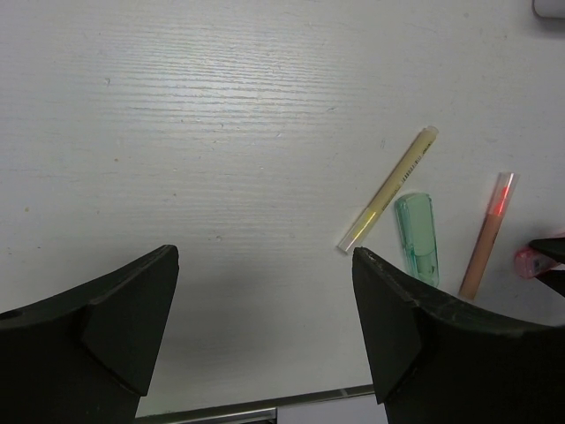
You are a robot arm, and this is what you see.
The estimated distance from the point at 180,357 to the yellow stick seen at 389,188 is 20.1 cm.
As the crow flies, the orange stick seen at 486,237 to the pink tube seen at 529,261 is 5.0 cm.
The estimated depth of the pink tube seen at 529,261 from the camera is 30.3 cm.
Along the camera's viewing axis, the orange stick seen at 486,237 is 29.3 cm out.
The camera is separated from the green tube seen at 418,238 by 27.3 cm.
